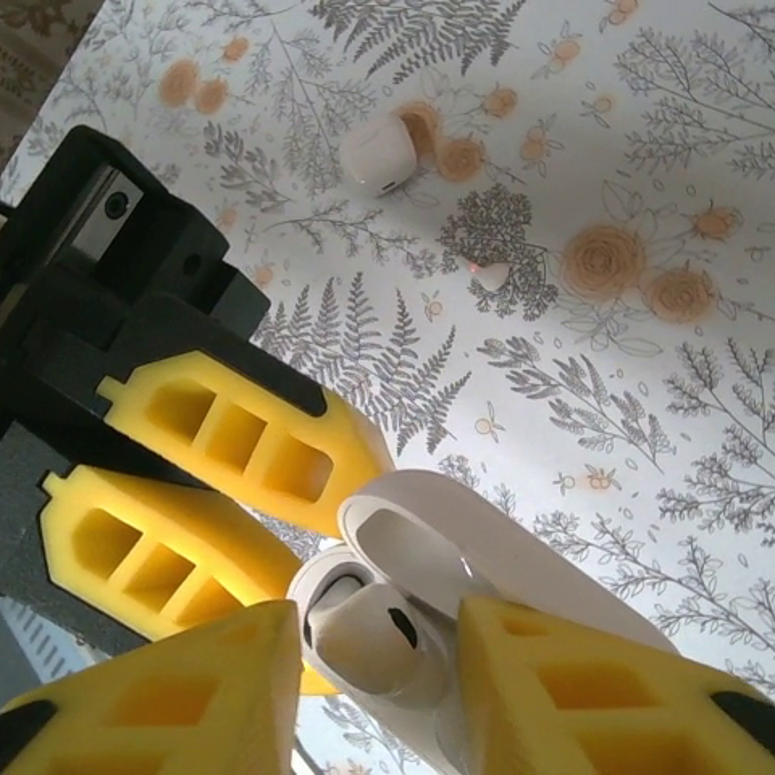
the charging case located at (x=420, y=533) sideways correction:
0.6 cm to the right.
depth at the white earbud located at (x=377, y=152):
37.1 cm.
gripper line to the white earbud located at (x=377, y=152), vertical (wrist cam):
4.0 cm up.
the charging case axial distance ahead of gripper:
0.8 cm.
